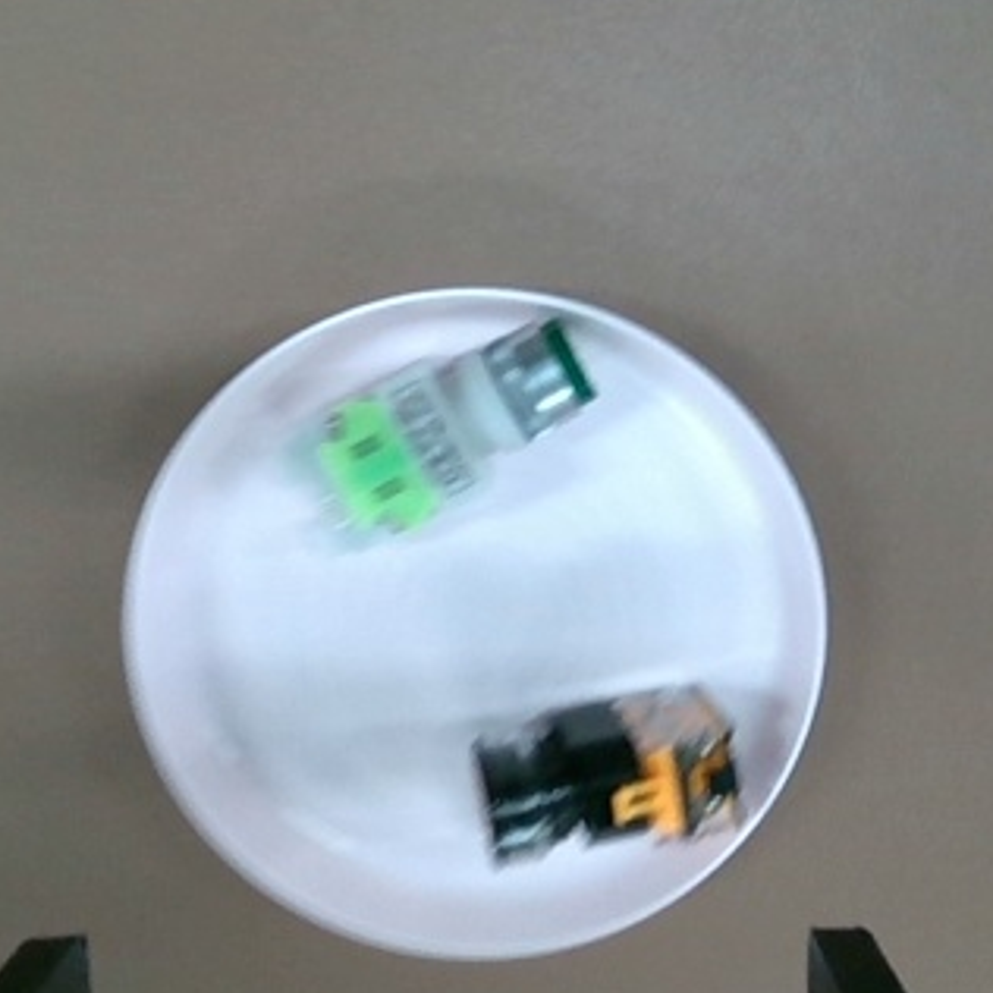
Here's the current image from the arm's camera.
Input: A gripper sweeps horizontally across the image from the left edge to the right edge. Which does it pass first, the orange switch at (608, 777) or the green-and-grey switch at (432, 425)?
[A] the green-and-grey switch
[B] the orange switch
Output: A
Input: Picture a shutter sliding down over the image from the top. Which gets covered first: the green-and-grey switch at (432, 425) or the orange switch at (608, 777)?
[A] the orange switch
[B] the green-and-grey switch
Output: B
Input: In a mirror-image copy of this photo, is the green-and-grey switch at (432, 425) to the left or right of the orange switch at (608, 777)?
[A] right
[B] left
Output: A
